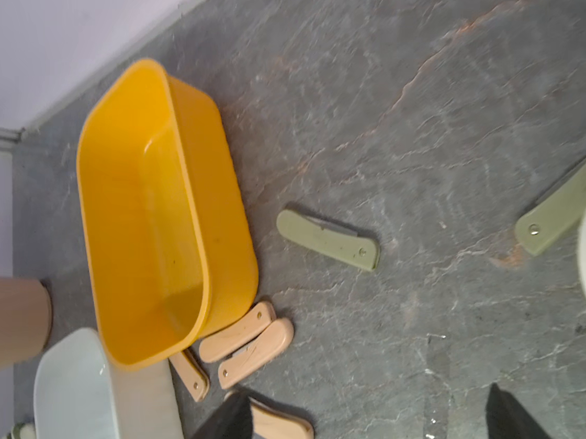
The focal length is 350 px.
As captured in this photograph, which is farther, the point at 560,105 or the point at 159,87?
the point at 159,87

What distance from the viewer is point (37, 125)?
2.165ft

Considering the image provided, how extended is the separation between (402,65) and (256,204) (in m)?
0.169

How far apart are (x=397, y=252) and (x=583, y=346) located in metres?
0.121

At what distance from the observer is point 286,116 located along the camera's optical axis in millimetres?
316

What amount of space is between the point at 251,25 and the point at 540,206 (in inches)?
11.74

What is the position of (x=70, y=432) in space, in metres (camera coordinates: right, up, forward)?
(-0.231, -0.214, 0.438)

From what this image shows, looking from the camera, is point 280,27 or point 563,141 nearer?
point 563,141

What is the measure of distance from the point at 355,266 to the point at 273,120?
0.146 metres

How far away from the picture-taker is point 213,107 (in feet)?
1.172

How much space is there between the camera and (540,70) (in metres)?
0.186

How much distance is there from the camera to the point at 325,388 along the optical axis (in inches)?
10.91

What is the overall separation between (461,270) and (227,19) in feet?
1.056

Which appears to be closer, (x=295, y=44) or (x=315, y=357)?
(x=315, y=357)

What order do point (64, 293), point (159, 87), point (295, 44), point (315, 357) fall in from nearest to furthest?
1. point (315, 357)
2. point (295, 44)
3. point (159, 87)
4. point (64, 293)

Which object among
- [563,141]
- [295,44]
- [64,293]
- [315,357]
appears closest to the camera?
[563,141]

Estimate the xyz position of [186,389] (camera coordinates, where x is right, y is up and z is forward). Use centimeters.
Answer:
(-10.2, -15.9, 38.5)

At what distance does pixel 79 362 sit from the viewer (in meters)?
0.449

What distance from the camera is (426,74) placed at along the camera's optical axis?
0.766 feet

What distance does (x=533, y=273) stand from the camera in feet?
0.608

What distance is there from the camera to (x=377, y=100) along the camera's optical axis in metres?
0.258

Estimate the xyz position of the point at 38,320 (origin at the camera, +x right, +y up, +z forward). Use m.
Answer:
(-0.339, -0.129, 0.568)

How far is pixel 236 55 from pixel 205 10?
0.075 metres
